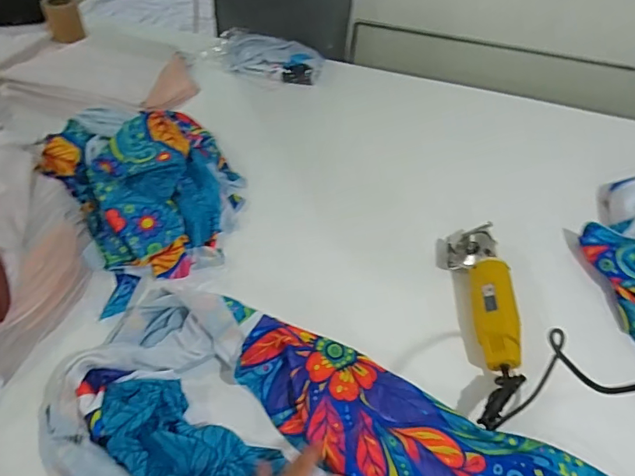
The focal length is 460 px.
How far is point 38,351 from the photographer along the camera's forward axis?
66.0 cm

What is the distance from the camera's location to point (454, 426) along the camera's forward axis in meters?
0.60

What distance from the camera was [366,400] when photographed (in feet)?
2.03

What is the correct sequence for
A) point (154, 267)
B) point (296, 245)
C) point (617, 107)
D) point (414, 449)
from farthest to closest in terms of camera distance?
point (617, 107)
point (296, 245)
point (154, 267)
point (414, 449)

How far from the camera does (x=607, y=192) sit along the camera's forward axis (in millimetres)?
915

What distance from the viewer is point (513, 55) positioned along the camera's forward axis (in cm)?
129.9

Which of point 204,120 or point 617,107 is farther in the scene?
point 617,107

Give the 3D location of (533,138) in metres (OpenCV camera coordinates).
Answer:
(0.476, -0.219, 1.008)

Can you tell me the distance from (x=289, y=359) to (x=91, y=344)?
30.3cm

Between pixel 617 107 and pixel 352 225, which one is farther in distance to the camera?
pixel 617 107

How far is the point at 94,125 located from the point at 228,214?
1.008 feet

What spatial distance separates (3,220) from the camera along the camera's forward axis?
0.67 metres

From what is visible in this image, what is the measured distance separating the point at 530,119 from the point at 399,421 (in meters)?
0.75

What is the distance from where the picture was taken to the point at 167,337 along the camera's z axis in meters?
0.66

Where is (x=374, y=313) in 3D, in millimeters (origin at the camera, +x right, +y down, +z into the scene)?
(98, 129, 779)

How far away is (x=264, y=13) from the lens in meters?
1.16

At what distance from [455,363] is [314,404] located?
0.760ft

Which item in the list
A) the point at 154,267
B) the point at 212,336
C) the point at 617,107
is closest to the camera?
the point at 212,336

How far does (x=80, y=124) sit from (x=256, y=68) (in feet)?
1.51

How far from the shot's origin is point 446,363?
0.70 metres

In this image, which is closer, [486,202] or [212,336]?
[212,336]

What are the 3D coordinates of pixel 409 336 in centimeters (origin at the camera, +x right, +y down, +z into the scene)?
(15.0, 16.1, 74.8)

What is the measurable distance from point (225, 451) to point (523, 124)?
2.914 ft
